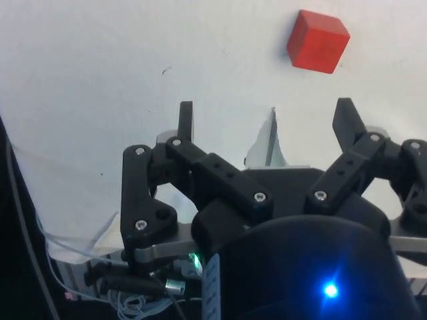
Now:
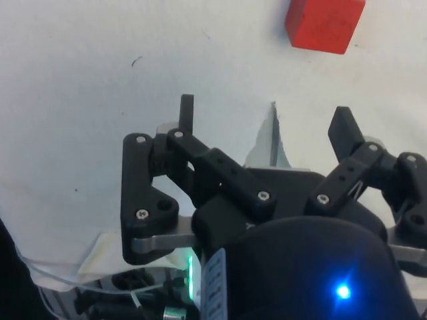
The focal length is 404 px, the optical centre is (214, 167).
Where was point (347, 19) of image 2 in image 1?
[335, 49]
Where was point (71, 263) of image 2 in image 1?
[88, 238]
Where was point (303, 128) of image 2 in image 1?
[296, 129]
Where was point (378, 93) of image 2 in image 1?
[356, 103]
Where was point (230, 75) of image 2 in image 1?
[240, 84]
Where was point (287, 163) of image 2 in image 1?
[281, 157]
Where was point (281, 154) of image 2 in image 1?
[277, 149]
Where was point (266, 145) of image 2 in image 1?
[264, 142]
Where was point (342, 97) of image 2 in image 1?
[328, 106]
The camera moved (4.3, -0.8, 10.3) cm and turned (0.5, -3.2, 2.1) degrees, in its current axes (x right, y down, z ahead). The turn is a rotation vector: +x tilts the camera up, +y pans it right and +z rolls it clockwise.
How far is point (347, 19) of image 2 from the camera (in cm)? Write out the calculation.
Match in image 1: (335, 49)
Lens distortion: small
Without the rotation = (335, 49) rotated by (-0.5, 3.2, -2.1) degrees = (355, 46)
Parallax in y = 46 - 19 = 27 px
Pixels from centre = 46 - 167 = -121 px
Depth = (focal length * move down - pixels from centre * move ahead) / parallax = (404 * (-0.8) - (-121) * 10.3) / 27 = (-323.2 - (-1246.3)) / 27 = 923.1 / 27 = 34.2 cm
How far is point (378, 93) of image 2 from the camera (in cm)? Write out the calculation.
Match in image 1: (356, 103)
Lens distortion: small
Without the rotation = (356, 103) rotated by (-0.5, 3.2, -2.1) degrees = (379, 100)
Parallax in y = 100 - 93 = 7 px, too small to triangulate
Depth: about 45.0 cm
